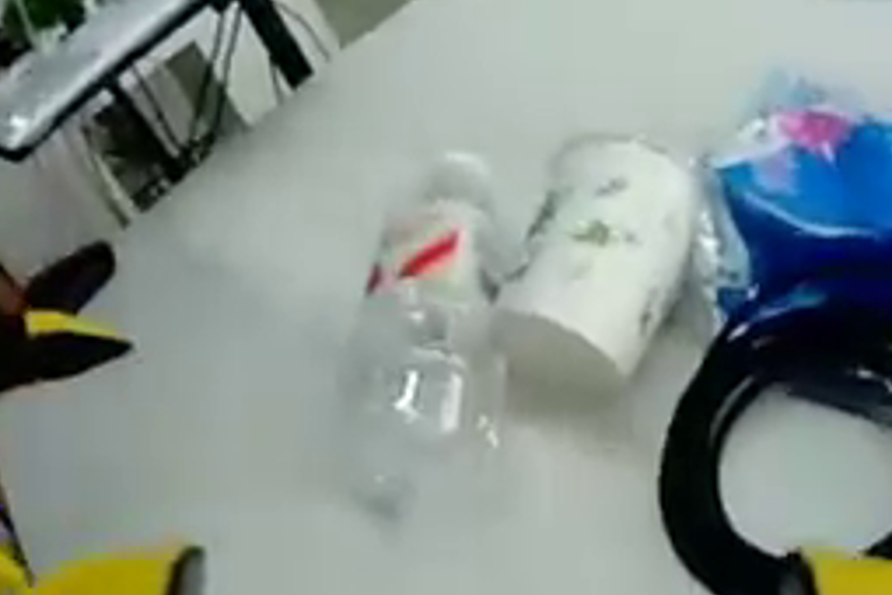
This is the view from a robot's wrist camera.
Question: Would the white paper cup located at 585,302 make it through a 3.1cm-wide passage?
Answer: no

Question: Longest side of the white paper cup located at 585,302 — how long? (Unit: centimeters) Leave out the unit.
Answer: 9.4

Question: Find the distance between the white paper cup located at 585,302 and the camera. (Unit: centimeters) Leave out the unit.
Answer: 23.7

